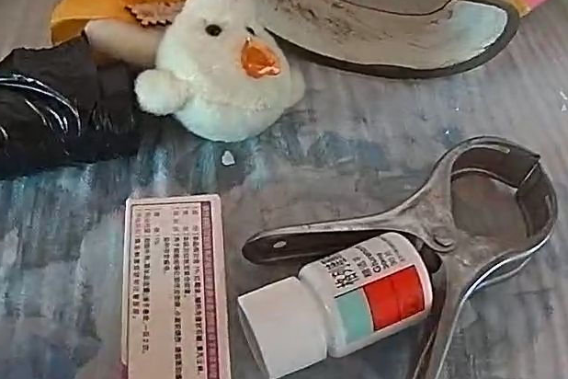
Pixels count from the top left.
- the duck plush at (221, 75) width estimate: 1.9 inches
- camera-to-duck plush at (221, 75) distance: 6.7 inches
